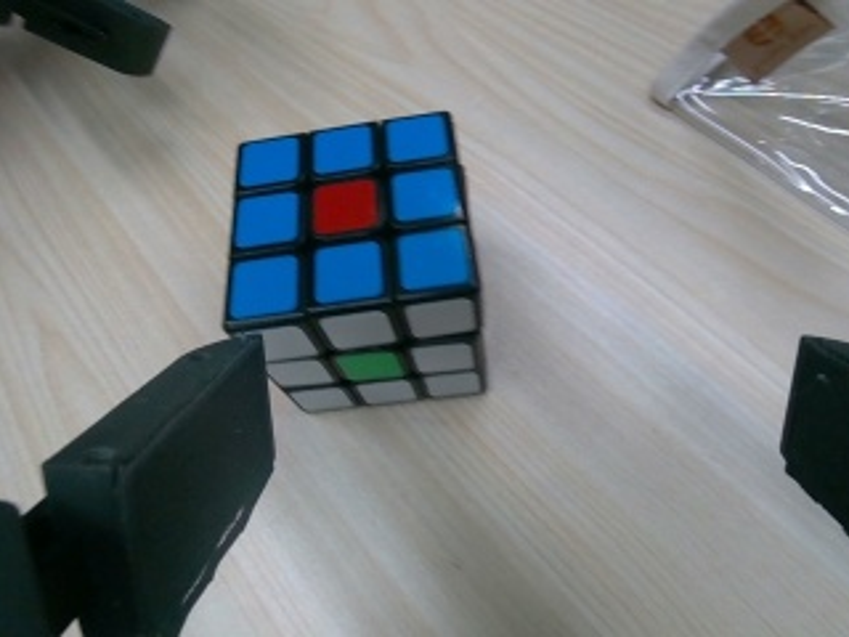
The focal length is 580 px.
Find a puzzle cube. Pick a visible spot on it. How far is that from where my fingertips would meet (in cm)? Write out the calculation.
Where the fingertips would meet: at (519, 362), depth ≈ 11.2 cm
Puzzle cube: at (351, 250), depth ≈ 12.8 cm
Forward = object depth - fingertip depth = 12.8 - 11.2 = 1.6 cm
Right of the fingertips ≈ -3.6 cm
Down from the fingertips ≈ -2.4 cm
Straight-line distance = √(forward² + right² + down²) = √(1.6² + (-3.6)² + (-2.4)²) = 4.6 cm
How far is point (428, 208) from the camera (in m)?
0.132
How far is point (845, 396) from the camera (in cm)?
8.1
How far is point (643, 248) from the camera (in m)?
0.191
